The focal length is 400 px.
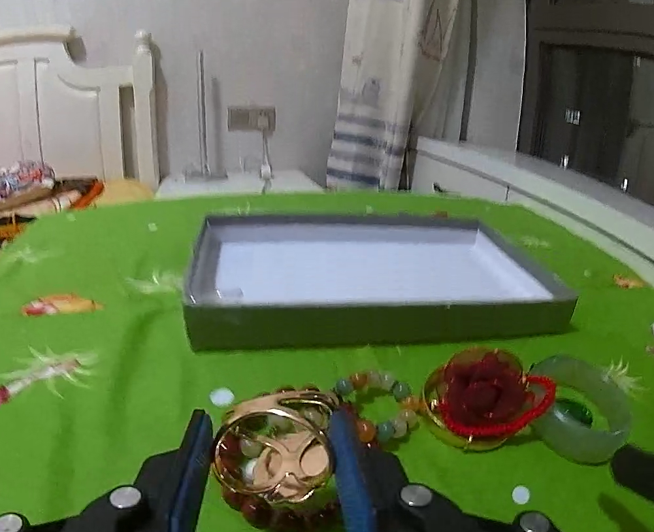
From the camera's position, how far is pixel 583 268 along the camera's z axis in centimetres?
42.3

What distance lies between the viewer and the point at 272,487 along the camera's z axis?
0.420ft

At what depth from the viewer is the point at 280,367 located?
22.5 cm

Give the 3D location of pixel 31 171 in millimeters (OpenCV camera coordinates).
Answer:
(-824, -306, 906)

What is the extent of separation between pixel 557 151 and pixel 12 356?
4.409ft

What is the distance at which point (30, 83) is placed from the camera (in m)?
1.046

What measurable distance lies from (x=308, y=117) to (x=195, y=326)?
1.375 metres

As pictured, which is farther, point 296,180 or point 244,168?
point 244,168

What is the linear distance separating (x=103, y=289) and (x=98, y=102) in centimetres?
122.8

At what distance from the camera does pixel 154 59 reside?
1.194 metres

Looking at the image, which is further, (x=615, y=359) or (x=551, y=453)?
(x=615, y=359)

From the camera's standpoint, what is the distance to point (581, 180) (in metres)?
0.794

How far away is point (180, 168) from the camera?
1.393m

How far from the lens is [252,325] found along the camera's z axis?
8.97 inches

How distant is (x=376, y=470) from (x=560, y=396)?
0.198m

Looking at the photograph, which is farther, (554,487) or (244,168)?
(244,168)

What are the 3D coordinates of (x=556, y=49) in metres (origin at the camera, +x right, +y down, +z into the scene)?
(0.720, -0.682, 0.963)
